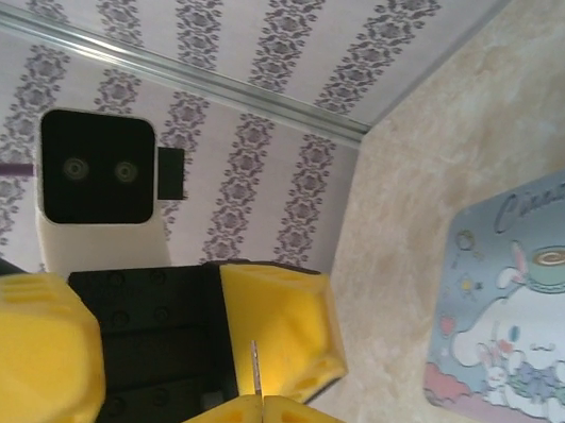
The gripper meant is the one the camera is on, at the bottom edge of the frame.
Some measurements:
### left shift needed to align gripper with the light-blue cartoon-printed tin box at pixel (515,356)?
Nope.

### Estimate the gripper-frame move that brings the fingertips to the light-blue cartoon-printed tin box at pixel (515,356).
Right: 4.8 inches, down: 2.3 inches, forward: 3.6 inches.

